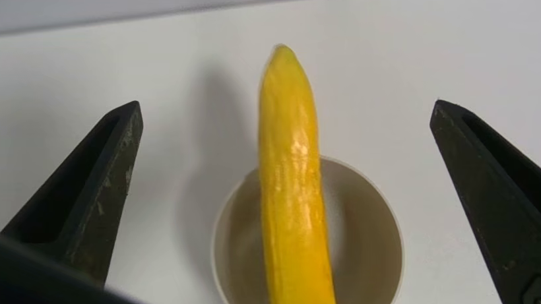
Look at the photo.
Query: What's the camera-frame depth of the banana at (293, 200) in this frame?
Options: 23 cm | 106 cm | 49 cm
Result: 23 cm
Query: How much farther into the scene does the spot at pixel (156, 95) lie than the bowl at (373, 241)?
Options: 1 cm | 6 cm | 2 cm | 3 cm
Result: 6 cm
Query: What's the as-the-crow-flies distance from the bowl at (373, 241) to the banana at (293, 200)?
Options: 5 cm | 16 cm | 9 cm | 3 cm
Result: 9 cm
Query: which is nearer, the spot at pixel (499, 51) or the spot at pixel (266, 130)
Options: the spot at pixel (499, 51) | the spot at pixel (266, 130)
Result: the spot at pixel (266, 130)
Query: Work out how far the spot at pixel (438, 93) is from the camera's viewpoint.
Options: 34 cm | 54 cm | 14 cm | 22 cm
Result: 34 cm
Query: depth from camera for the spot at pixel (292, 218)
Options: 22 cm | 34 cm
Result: 22 cm
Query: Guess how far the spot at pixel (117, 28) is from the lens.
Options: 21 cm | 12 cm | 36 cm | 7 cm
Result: 36 cm
